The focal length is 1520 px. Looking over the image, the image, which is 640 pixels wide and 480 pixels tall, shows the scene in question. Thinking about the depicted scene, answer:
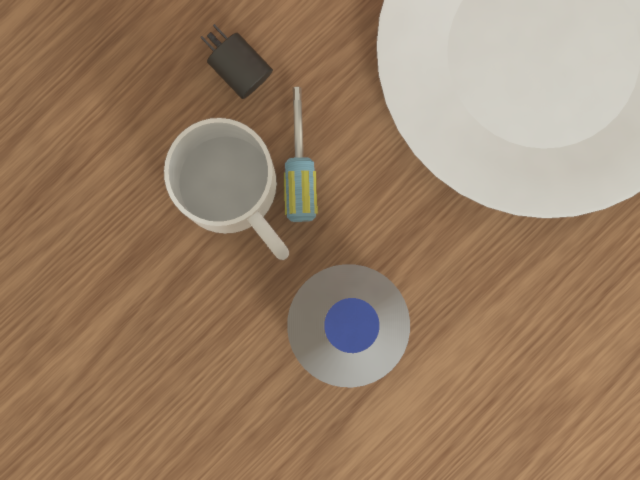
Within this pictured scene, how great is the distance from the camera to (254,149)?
1.125 m

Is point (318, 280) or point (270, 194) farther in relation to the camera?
point (270, 194)

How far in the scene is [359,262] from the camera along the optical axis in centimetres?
112.4

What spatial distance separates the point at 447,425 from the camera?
111.7 cm

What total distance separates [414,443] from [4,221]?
0.345m

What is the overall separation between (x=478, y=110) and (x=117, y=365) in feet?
1.075

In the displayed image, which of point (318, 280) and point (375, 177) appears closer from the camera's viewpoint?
point (318, 280)

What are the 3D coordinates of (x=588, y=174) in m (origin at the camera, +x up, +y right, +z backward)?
(0.048, 0.198, -1.115)

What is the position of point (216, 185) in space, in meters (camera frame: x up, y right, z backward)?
(0.040, -0.077, -1.124)

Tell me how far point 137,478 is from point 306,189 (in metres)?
0.246

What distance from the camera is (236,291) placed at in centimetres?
112.3

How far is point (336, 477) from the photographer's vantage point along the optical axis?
3.658 feet

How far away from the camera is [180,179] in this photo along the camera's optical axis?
112.4cm

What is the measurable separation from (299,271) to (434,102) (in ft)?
0.525

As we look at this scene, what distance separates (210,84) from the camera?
1.132 metres

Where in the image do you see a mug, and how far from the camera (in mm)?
[223, 179], 1124 mm

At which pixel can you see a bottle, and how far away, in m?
(348, 325), 0.821 m

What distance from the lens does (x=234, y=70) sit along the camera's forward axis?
110.7 centimetres
